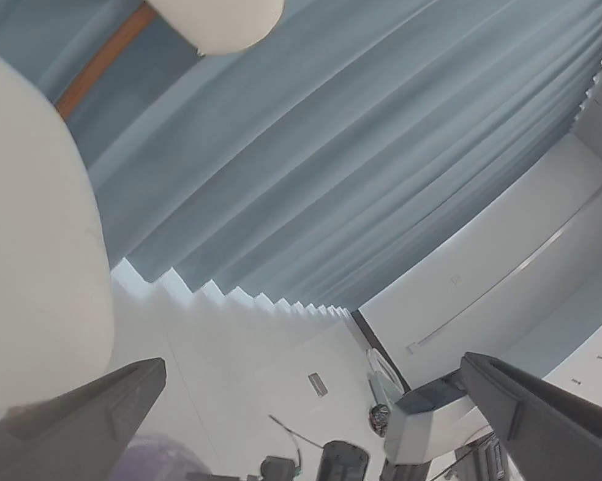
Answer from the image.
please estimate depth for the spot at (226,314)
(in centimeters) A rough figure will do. 125 cm from the camera.
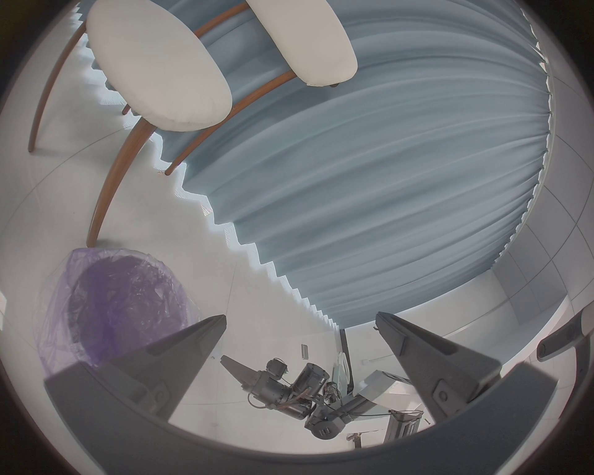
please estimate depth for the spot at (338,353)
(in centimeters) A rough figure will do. 193 cm from the camera.
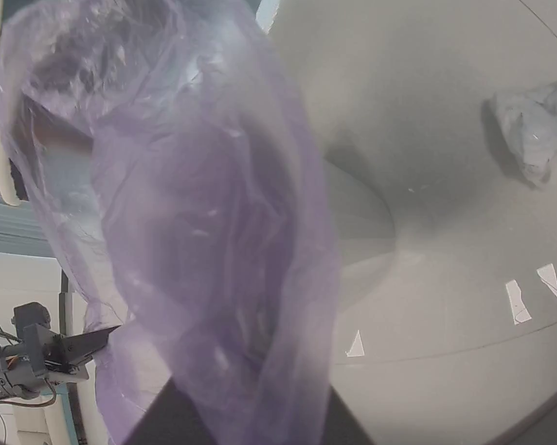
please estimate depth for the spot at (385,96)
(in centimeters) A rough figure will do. 32 cm from the camera.
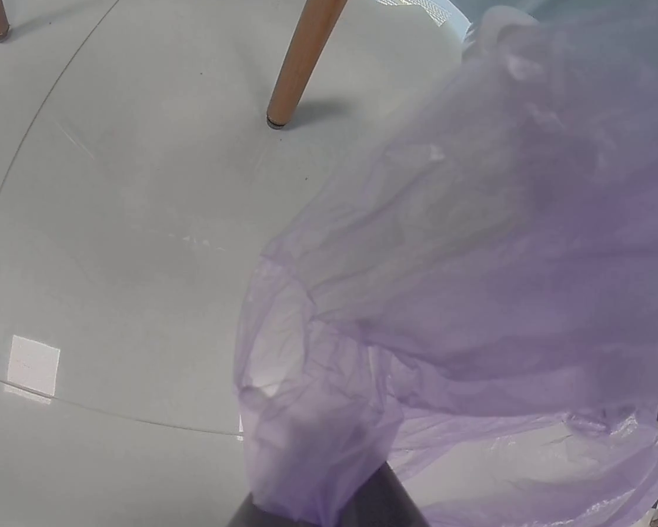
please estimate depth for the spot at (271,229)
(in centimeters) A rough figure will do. 29 cm from the camera.
